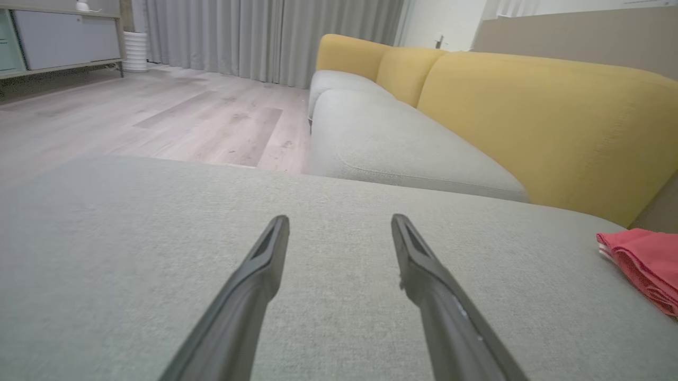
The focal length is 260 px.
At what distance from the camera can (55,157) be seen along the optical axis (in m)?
0.99

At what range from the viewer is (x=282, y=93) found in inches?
112.60

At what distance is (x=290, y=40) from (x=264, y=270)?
12.117 ft

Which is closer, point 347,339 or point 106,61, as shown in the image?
point 347,339

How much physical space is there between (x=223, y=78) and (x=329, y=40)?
1.37 metres

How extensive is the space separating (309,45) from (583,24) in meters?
2.90

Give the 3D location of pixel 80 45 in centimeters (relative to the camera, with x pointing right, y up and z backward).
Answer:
(-186.6, 113.1, -174.3)

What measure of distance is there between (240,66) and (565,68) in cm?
344.5

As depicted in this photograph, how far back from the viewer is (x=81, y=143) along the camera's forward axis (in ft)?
3.73

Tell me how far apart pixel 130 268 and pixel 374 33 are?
12.111 feet

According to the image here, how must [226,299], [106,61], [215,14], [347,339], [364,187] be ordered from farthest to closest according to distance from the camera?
[215,14] > [106,61] > [364,187] > [347,339] > [226,299]

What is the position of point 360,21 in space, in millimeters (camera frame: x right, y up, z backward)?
(260, 2185, -3071)

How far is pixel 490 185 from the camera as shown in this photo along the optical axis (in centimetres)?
64.8

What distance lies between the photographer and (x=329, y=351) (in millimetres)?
179

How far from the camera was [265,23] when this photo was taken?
118.57 inches

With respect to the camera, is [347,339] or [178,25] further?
[178,25]

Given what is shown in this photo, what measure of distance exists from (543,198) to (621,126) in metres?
0.23

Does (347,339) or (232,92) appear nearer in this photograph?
(347,339)

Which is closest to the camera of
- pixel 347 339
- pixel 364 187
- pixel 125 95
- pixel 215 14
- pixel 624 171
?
pixel 347 339

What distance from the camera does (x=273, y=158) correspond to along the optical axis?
1347 mm

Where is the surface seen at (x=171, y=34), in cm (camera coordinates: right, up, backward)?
(-201.7, 201.8, -300.6)

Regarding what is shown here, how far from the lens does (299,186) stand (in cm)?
37.6

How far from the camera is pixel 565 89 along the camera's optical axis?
0.67 m
